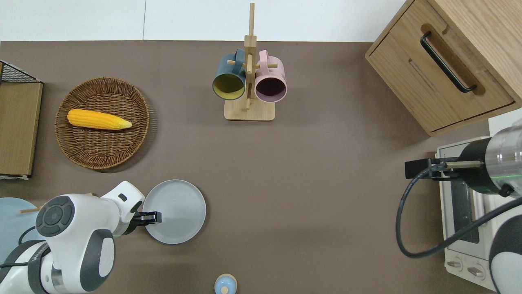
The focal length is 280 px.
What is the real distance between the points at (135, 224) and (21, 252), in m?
0.217
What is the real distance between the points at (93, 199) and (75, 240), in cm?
8.4
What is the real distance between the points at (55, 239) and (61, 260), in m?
0.041
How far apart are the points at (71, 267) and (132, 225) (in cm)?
19.1
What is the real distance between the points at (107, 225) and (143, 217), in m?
0.154
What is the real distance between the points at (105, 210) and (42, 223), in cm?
10.0
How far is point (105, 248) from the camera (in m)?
0.525
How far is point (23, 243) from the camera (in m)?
0.528
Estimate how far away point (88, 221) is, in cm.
50.9
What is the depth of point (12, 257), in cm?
50.2
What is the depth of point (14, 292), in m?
0.481
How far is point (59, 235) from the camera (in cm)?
47.1
